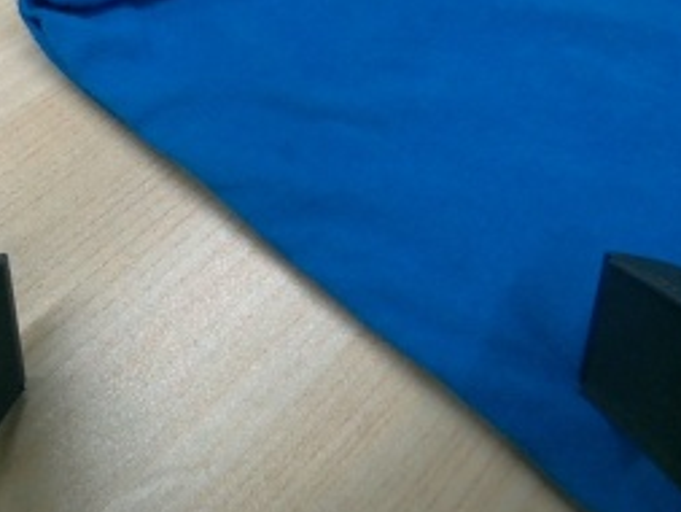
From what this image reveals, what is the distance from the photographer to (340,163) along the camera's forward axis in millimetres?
113

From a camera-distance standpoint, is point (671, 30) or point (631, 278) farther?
point (671, 30)

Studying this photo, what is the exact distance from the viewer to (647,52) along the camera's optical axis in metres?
0.137

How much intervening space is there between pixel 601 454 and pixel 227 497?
2.23 inches

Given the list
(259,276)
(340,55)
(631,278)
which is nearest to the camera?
(631,278)

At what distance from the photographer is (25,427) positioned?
8.7 centimetres

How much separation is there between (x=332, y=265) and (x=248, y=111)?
36 millimetres

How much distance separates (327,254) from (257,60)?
47mm

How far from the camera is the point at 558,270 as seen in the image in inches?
4.36

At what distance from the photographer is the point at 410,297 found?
104 millimetres

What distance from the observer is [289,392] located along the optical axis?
0.314 feet

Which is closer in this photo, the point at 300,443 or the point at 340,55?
the point at 300,443

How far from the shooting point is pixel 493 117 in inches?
4.85

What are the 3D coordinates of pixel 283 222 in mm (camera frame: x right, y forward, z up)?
(-11, 107, 6)

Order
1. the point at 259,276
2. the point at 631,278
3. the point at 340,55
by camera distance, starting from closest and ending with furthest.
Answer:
the point at 631,278, the point at 259,276, the point at 340,55

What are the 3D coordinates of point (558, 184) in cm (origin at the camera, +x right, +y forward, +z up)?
(4.1, 11.9, 1.4)

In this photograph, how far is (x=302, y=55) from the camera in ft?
0.406

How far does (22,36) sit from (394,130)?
0.085 metres

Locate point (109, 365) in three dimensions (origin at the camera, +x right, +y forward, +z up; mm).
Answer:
(-38, 93, -18)

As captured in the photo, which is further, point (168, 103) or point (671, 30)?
point (671, 30)

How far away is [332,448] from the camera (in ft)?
0.306
